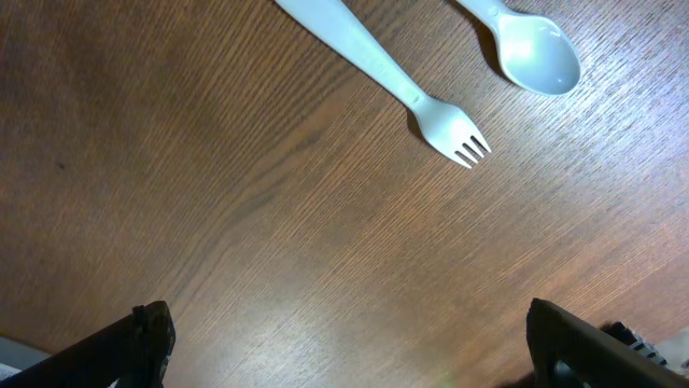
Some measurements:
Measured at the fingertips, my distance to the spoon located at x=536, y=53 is 6.9 in.
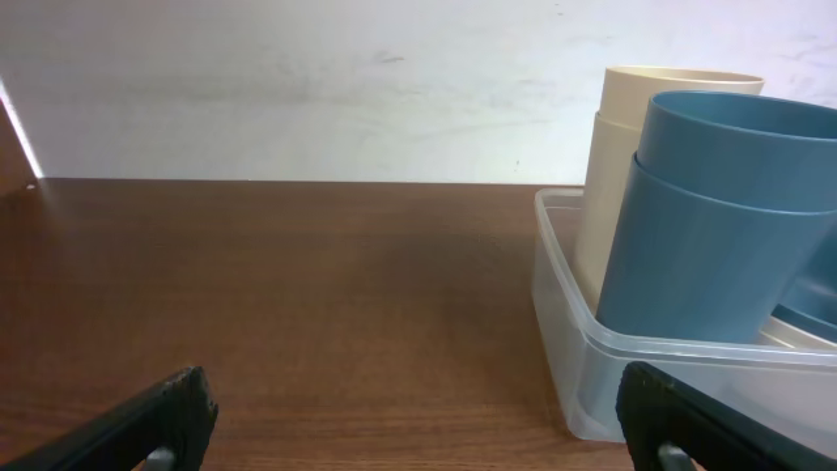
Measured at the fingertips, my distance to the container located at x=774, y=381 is 8.8 in.
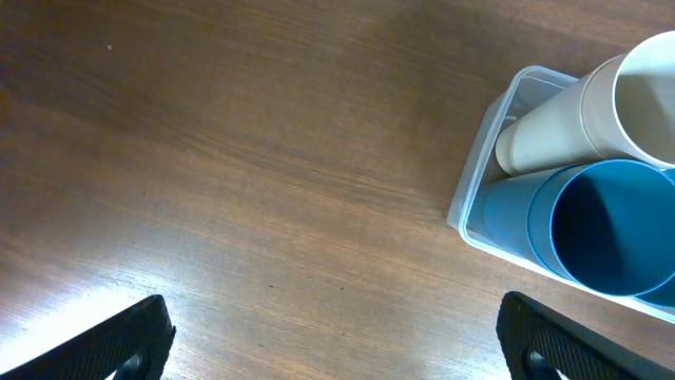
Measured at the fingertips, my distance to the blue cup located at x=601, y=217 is 11.6 in.
